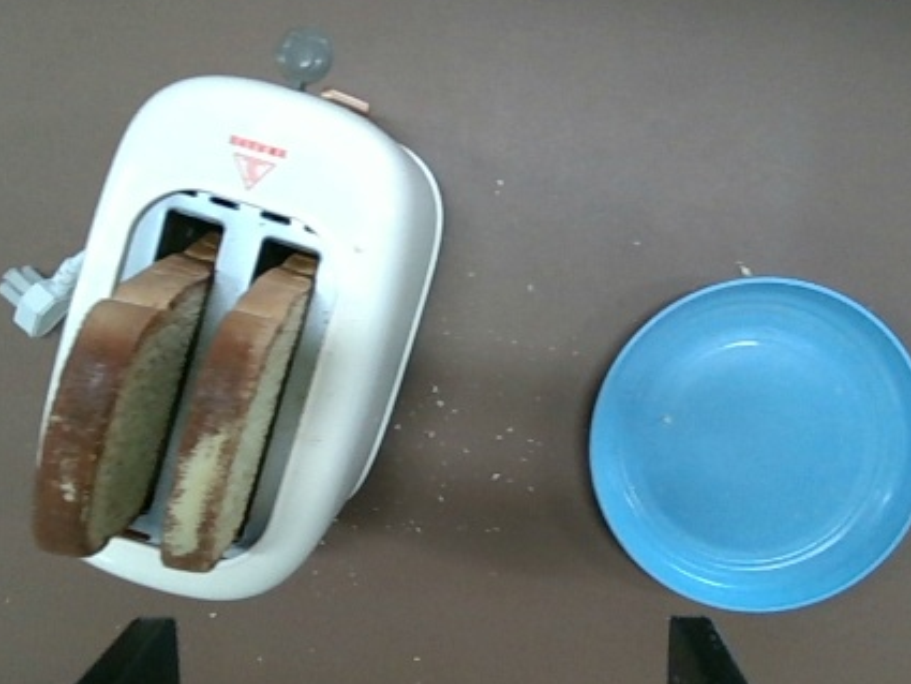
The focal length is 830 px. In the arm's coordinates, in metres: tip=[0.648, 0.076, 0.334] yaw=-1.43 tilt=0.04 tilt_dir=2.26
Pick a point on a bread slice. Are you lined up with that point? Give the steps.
Bread slice: pixel (236, 395)
Where the gripper would land: (480, 362)
Offset right in the picture ≈ -0.071 m
Offset up in the picture ≈ 0.027 m (measured parallel to the ground, though from here the point appears below the landing spot)
Picture right, in the arm's axes = (cos(yaw), sin(yaw)) = (cos(-1.43), sin(-1.43)) = (0.140, -0.990)
Picture up, in the arm's axes = (-sin(yaw), cos(yaw)) = (0.990, 0.140)
Move = offset right * picture right + offset up * picture up = -0.071 * (0.140, -0.990) + 0.027 * (0.990, 0.140) = (0.017, 0.074) m
Target = tip + move = (0.648, 0.076) + (0.017, 0.074) = (0.665, 0.150) m
Length of the move = sqrt(0.017^2 + 0.074^2) = 0.076 m
Lined up (within 0.02 m)? 0.076 >= 0.02, so no
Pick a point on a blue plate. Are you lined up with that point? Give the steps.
Blue plate: pixel (764, 419)
Where the gripper would land: (480, 362)
Offset right in the picture ≈ 0.169 m
Offset up in the picture ≈ -0.036 m
Picture right, in the arm's axes = (cos(yaw), sin(yaw)) = (cos(-1.43), sin(-1.43)) = (0.140, -0.990)
Picture up, in the arm's axes = (-sin(yaw), cos(yaw)) = (0.990, 0.140)
Move = offset right * picture right + offset up * picture up = 0.169 * (0.140, -0.990) + (-0.036) * (0.990, 0.140) = (-0.012, -0.172) m
Target = tip + move = (0.648, 0.076) + (-0.012, -0.172) = (0.636, -0.096) m
Length of the move = sqrt((-0.012)^2 + (-0.172)^2) = 0.172 m
Lined up (within 0.02 m)? 0.172 >= 0.02, so no
